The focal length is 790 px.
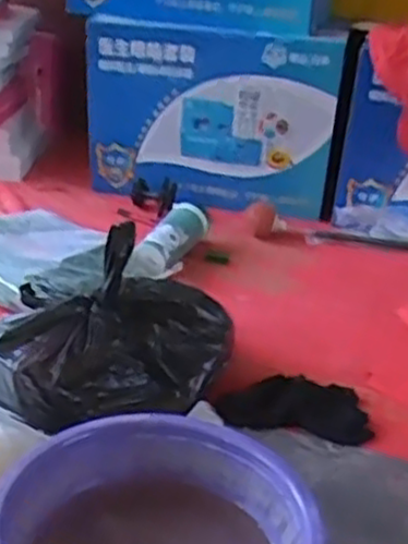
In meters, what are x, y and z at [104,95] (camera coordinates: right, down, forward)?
(-0.183, -0.317, 1.470)

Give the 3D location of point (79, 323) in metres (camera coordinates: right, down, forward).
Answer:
(-0.145, 0.060, 0.909)

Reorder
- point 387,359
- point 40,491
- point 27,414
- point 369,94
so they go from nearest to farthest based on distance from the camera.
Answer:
point 40,491 < point 27,414 < point 387,359 < point 369,94

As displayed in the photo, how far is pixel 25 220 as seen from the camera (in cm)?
129.0

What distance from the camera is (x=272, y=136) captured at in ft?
4.688

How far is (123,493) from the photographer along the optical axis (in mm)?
784

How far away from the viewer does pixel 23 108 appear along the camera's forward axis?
5.417 ft

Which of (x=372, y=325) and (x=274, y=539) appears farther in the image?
(x=372, y=325)

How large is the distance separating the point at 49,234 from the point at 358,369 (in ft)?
1.723

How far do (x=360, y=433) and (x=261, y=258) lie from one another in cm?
47.0

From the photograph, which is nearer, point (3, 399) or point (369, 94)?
point (3, 399)

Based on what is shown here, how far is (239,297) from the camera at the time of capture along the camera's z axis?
4.023 feet

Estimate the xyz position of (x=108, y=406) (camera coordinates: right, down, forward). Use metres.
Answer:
(-0.110, 0.155, 0.894)

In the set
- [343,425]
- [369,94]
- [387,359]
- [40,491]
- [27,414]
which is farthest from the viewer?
[369,94]

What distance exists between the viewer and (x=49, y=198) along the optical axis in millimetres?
1533

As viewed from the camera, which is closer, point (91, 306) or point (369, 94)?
point (91, 306)

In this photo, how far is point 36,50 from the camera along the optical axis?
168.1cm

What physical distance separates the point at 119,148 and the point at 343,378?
66.0 cm

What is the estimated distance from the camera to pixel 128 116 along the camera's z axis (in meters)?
1.475

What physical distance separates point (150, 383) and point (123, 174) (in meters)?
0.684

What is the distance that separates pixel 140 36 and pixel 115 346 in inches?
27.59

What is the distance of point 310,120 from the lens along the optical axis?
55.05 inches

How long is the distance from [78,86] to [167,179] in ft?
1.265
